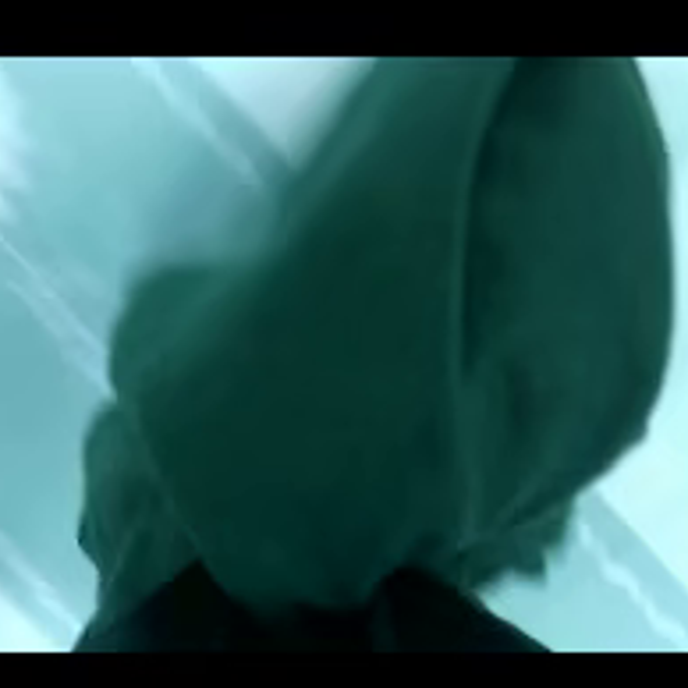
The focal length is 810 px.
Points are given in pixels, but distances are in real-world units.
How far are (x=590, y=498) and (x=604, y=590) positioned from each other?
1.85 inches

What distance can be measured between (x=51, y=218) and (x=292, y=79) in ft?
0.436

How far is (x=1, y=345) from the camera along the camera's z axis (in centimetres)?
40.1

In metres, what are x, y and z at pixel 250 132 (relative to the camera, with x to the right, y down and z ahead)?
(-0.043, -0.096, 0.377)

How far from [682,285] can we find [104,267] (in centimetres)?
26.6

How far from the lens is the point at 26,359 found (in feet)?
1.314

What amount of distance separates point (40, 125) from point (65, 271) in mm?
69

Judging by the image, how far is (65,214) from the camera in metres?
0.391

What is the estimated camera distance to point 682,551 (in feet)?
1.268

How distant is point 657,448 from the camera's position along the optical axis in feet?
1.252

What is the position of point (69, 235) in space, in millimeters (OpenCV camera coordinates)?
(-134, -53, 392)

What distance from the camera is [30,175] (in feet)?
1.279

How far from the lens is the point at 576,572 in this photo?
0.393 m

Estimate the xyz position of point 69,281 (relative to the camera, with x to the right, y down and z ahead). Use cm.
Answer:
(-13.6, -3.1, 39.6)

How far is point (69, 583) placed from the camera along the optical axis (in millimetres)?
418

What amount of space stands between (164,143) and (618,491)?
0.267 m

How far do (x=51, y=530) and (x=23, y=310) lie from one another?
116mm

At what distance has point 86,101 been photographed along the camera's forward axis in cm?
38.2
